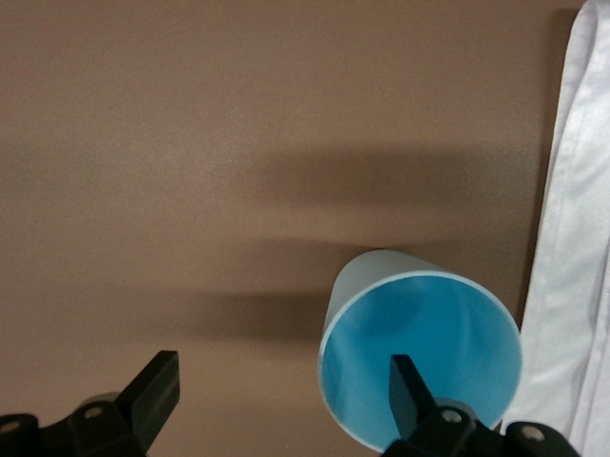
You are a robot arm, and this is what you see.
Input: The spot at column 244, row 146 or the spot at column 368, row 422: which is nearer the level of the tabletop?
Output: The spot at column 244, row 146.
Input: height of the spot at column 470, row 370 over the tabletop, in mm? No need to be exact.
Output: 57 mm.
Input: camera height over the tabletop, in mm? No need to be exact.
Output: 211 mm.
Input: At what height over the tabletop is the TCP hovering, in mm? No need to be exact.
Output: 59 mm.
